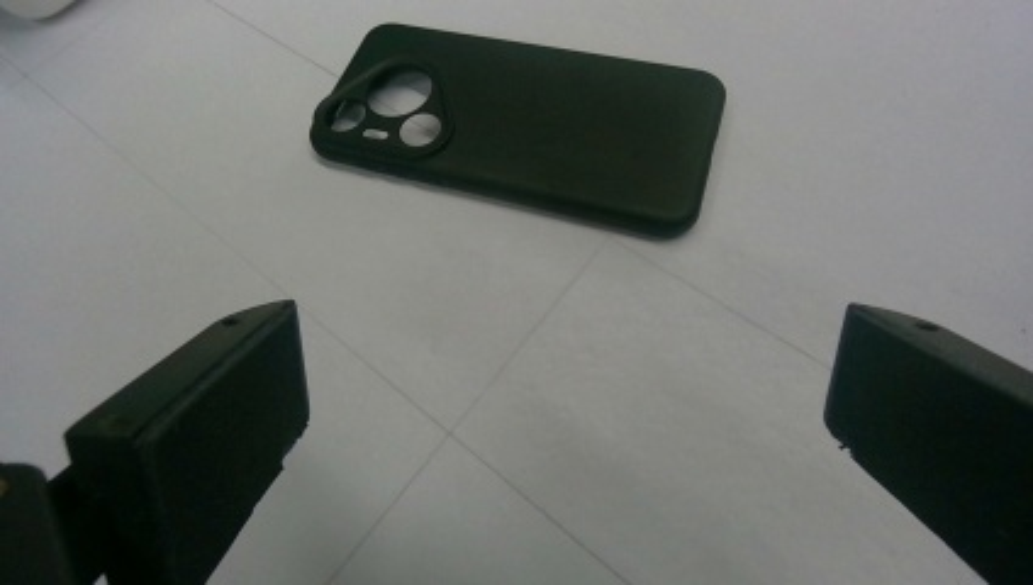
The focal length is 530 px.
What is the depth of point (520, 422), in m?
0.178
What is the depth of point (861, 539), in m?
0.153
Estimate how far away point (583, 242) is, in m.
0.203
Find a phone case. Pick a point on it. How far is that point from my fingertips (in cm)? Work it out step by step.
Where the fingertips would meet: at (557, 322), depth ≈ 11.2 cm
Phone case: at (578, 132), depth ≈ 21.2 cm
Forward = object depth − fingertip depth = 21.2 − 11.2 = 10.0 cm
Right of the fingertips ≈ 1.6 cm
Down from the fingertips ≈ -7.0 cm
Distance = √(forward² + right² + down²) = √(10.0² + 1.6² + (-7.0)²) = 12.3 cm
